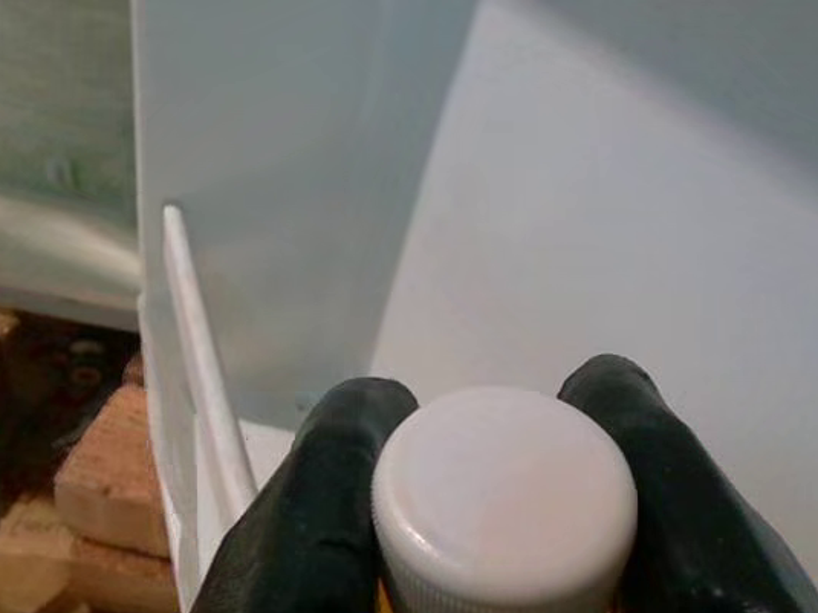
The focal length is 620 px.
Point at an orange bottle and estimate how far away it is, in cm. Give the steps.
Location: (496, 612)
Edge pixels: (384, 561), (624, 561)
Apparent size = 624 - 384 = 240 px
True size: about 2.4 cm
Distance from the camera = focal length * true size / apparent size = 620 * 2.4 / 240 = 6.2 cm
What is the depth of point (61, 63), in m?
0.392
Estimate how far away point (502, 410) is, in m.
0.069
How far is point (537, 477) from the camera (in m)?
0.063
